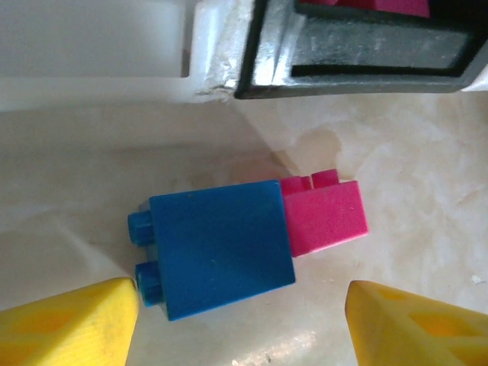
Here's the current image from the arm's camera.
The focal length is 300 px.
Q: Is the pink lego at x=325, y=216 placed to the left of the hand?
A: no
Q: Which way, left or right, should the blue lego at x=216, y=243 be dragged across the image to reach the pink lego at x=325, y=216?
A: right
